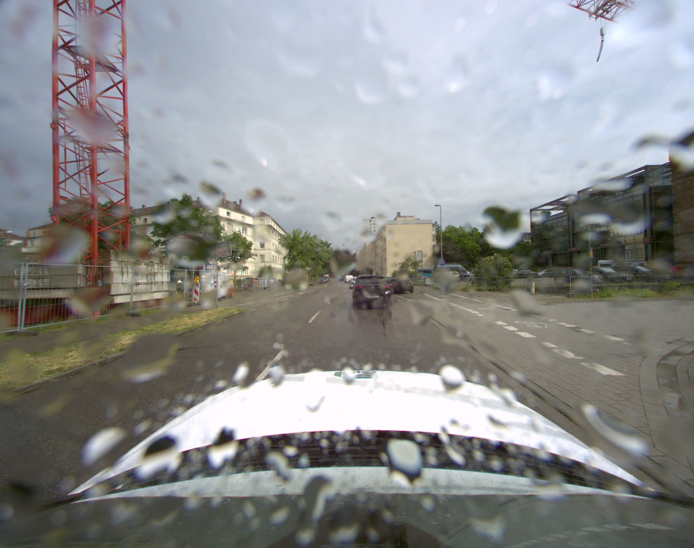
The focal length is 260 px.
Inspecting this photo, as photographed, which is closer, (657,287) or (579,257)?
(657,287)

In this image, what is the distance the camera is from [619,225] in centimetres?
4428

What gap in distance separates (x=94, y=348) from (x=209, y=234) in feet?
68.6

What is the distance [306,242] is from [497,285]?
3449cm

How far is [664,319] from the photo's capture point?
7.34 m

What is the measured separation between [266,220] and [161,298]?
1925 inches

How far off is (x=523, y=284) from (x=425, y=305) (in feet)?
46.8

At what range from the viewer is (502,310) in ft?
31.8

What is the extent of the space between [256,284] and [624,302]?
33.9 metres

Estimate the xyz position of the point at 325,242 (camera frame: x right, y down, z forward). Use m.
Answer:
(-7.80, -8.93, 77.30)

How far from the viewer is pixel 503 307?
10.5 meters

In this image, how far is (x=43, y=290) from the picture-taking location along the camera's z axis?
1120 centimetres

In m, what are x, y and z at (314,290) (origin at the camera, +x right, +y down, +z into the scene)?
(-4.03, 1.94, 28.24)

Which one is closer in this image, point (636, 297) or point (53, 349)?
point (53, 349)

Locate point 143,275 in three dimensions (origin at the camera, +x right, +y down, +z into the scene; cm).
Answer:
(-1102, 16, 1371)

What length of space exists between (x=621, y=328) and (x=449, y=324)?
4057mm

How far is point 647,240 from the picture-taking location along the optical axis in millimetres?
39919

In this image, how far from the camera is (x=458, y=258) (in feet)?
216

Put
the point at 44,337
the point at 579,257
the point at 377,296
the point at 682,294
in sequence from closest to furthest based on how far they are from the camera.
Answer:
the point at 44,337, the point at 377,296, the point at 682,294, the point at 579,257

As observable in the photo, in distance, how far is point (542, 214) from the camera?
64.2 m

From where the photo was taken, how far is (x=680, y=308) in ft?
29.1

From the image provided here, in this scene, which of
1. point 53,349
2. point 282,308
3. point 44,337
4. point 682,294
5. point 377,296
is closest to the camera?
point 53,349

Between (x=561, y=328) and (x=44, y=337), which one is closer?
(x=561, y=328)
